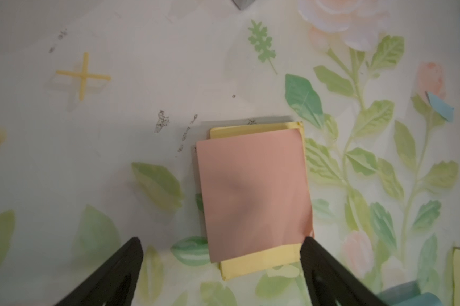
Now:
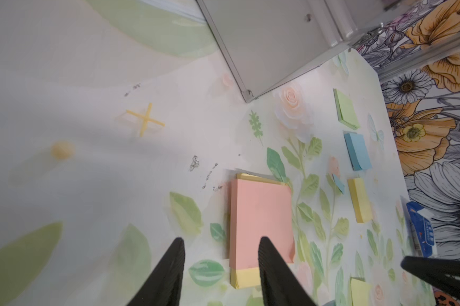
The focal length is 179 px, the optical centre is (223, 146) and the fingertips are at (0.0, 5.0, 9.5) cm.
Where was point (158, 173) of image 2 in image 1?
[114, 142]
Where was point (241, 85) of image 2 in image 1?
out of view
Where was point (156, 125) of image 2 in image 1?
[99, 81]
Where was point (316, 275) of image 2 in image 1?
[382, 247]
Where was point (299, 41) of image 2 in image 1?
out of view
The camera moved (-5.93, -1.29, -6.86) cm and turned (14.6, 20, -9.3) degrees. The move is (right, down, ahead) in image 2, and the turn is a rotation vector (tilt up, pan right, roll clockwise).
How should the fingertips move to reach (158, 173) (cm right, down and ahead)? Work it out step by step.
Match in image 1: (114, 142)
Lens distortion: small
Corrected for the turn = (114, 142) rotated by (-14.6, -20, 9.3) degrees = (-5, 165)
Shift in x = -5 − 158 = -163 px
Pixels from centre = -5 − 223 = -228 px
Depth = (focal length × move right − pixels from centre × move ahead) / shift = (179 × (-5.93) − (-228) × (-6.86)) / (-163) = (-1061.47 − 1564.08) / (-163) = -2625.55 / (-163) = 16.1 cm
Right of the camera ≈ -5.9 cm
Down from the camera ≈ 2.2 cm
From the fingertips = (right, down, depth) − fingertips = (-5.9, 2.2, 16.1) − (0.0, 5.0, 9.5) = (-5.9, -2.8, 6.6) cm
Between the fingers? no
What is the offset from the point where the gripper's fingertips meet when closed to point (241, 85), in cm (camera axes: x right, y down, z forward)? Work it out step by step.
Match in image 1: out of view, so can't triangulate
Estimated depth ≈ 23.6 cm
Right of the camera ≈ 2.3 cm
Down from the camera ≈ -7.6 cm
From the fingertips = (right, down, depth) − fingertips = (2.3, -7.6, 23.6) − (0.0, 5.0, 9.5) = (2.3, -12.6, 14.1) cm
Between the fingers? no
